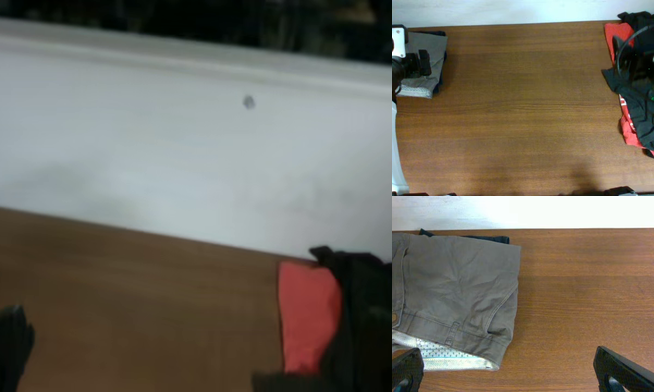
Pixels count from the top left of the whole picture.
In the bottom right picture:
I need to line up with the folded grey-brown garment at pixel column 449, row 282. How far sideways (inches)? left by 4.7
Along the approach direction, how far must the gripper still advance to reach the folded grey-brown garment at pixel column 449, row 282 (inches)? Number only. 10.0
